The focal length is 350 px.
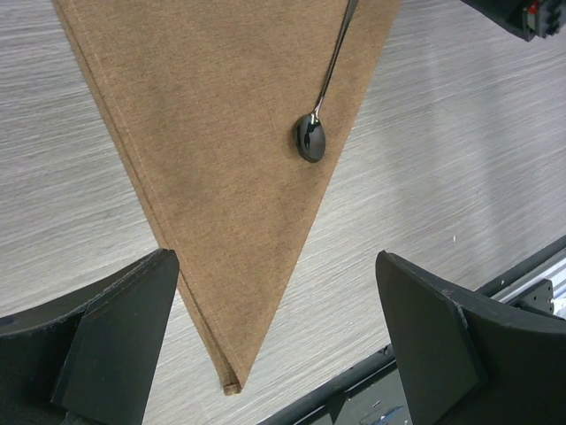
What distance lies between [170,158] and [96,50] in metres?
0.101

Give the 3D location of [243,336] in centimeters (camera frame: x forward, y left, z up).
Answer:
(36.1, 4.2, -12.7)

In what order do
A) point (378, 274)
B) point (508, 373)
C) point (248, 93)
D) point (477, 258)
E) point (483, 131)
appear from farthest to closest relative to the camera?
point (477, 258)
point (483, 131)
point (248, 93)
point (378, 274)
point (508, 373)

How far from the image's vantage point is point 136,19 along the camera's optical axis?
0.934 feet

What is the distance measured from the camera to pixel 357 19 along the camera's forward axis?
367mm

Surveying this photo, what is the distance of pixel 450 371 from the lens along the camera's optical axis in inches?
3.36

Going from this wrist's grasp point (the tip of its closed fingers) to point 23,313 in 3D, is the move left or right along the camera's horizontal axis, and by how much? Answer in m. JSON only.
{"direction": "left", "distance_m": 0.055}

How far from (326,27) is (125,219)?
275 mm

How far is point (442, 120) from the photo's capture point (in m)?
0.443

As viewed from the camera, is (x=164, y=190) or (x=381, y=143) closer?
(x=164, y=190)

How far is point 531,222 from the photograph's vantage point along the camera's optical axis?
0.554m

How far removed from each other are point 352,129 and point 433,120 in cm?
12.6

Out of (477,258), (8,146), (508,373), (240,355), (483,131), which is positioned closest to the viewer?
(508,373)

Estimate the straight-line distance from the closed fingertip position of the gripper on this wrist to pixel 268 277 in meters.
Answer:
0.219

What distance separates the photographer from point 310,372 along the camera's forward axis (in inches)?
16.13

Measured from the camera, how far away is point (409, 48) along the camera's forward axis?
0.407m

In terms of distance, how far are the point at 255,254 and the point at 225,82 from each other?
0.169 m

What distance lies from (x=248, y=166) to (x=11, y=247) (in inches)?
8.18

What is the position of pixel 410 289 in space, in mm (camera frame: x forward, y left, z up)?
(110, -40, -24)

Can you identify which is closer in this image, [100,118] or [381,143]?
[100,118]

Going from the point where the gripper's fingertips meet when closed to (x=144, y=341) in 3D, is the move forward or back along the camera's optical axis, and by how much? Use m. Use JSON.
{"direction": "back", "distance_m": 0.036}

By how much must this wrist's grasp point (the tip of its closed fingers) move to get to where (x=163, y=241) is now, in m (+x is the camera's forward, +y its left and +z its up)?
(0.169, 0.107, -0.006)

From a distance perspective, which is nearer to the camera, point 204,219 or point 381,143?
point 204,219

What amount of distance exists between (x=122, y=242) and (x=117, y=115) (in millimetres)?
108

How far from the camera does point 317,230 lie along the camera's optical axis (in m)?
0.388

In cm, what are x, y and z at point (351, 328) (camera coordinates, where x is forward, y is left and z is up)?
(42.7, -8.3, -14.1)

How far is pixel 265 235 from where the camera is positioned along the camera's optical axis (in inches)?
14.14
